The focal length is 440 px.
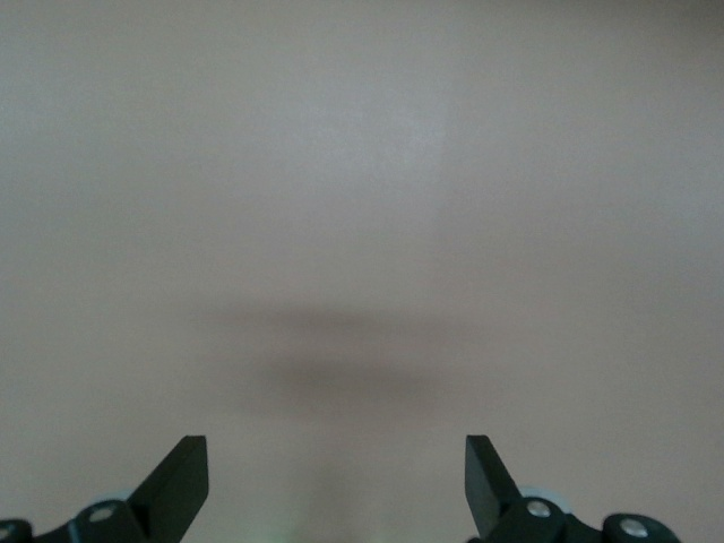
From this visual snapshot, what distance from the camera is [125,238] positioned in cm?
58.8

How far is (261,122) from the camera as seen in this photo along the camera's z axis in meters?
0.564

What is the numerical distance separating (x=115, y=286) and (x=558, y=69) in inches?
25.66

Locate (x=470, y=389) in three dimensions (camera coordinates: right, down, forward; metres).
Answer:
(0.149, 0.161, 0.623)

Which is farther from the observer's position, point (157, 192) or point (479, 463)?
point (157, 192)

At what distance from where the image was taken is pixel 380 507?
654 mm

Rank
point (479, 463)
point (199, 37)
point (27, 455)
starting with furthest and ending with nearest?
point (27, 455) → point (199, 37) → point (479, 463)

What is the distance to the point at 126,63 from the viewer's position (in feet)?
1.809

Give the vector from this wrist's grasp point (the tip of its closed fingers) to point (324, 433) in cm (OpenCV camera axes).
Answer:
(-5.0, 16.6, 46.9)

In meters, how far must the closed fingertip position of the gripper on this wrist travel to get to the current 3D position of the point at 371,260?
0.437

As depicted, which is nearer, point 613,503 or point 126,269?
point 126,269

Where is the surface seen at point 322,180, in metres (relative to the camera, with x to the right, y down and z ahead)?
(-0.056, -0.126, 0.576)

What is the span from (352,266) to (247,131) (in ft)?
0.728

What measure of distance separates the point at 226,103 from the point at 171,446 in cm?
48.7

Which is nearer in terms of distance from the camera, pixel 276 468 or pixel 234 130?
pixel 234 130

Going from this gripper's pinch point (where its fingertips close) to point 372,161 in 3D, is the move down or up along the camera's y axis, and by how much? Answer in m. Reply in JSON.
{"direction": "up", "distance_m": 0.212}

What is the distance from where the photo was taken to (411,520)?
65.8 centimetres

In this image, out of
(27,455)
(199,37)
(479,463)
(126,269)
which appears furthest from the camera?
(27,455)

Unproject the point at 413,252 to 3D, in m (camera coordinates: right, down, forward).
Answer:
(0.065, -0.032, 0.592)

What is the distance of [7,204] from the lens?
1.903 ft

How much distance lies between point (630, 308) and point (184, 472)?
634 millimetres

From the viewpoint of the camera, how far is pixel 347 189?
22.74 inches

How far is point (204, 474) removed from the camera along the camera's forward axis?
0.498 ft

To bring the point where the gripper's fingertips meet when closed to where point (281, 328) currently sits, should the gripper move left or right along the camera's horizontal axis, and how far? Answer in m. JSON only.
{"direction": "left", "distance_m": 0.107}

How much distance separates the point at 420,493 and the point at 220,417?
1.036ft

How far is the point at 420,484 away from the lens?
648mm

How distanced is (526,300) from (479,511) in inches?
20.09
